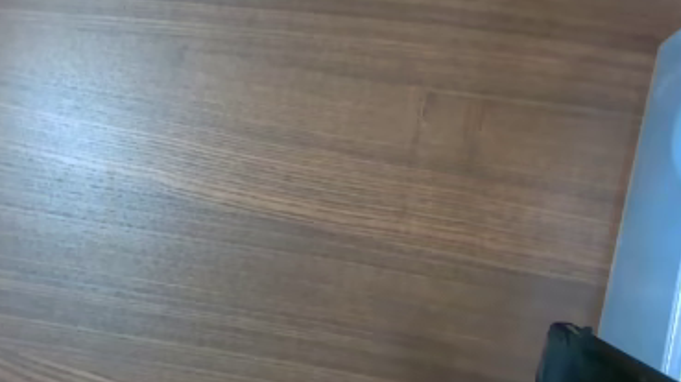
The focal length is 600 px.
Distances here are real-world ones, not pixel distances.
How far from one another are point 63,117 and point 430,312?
27.2cm

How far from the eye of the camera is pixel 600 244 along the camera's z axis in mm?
398

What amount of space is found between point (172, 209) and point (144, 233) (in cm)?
2.4

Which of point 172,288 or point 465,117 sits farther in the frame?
point 465,117

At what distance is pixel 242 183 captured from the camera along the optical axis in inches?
15.26

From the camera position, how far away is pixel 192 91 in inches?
15.44

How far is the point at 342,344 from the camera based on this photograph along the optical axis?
38.1 cm

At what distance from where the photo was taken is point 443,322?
15.22 inches

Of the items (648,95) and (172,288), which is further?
(648,95)

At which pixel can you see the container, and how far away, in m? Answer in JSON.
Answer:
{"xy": [663, 231], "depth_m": 0.345}

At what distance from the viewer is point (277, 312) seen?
0.381 meters

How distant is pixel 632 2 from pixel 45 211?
0.415m

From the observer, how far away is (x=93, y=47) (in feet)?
1.284

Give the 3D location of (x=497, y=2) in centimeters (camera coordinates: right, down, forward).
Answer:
(10.4, -12.7, 41.2)

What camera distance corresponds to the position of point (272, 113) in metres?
0.394

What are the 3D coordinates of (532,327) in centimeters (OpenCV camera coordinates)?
(11.4, 8.2, 39.0)

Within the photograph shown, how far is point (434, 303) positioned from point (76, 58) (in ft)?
0.944
